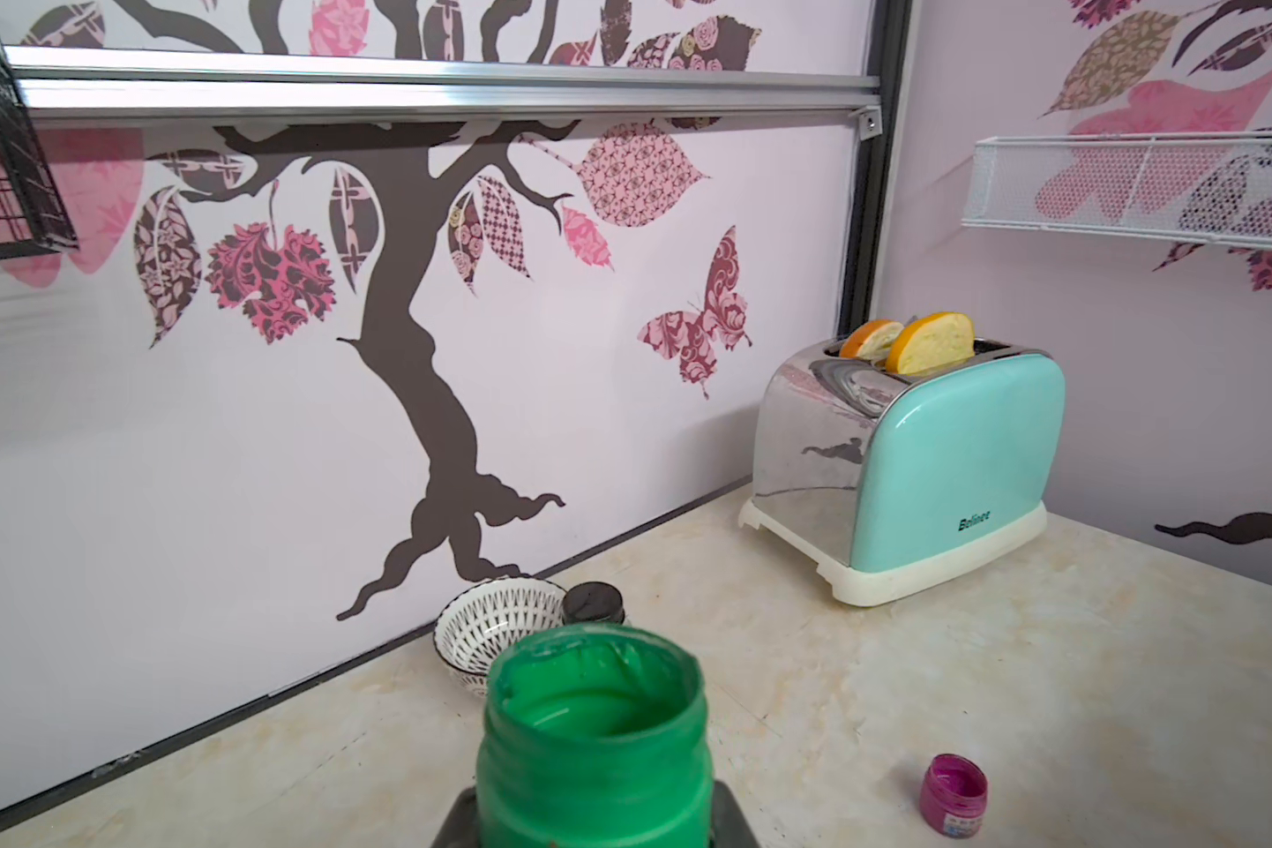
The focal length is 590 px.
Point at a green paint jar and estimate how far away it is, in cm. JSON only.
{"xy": [596, 760], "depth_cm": 6.8}
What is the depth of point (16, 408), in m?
0.382
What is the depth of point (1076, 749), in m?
0.406
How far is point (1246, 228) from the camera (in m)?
0.535
